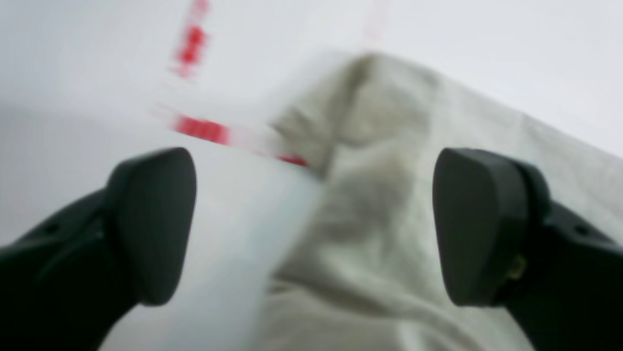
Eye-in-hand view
**What is the range offset of the table at 559,29 behind the t-shirt at 397,272? No need to be exact.**
33 millimeters

**depth of the point at 311,311
No need to be exact.**
138 millimeters

**From where this photo was taken, how far away is the point at 265,182? No need to be exact.**
155 millimeters

**How far away does the point at 342,222 sit from the point where this was shot? No need to be exact.**
146 millimeters

**quick q: the point at 364,252 under 80 millimeters from the cam? (yes/no)**
No

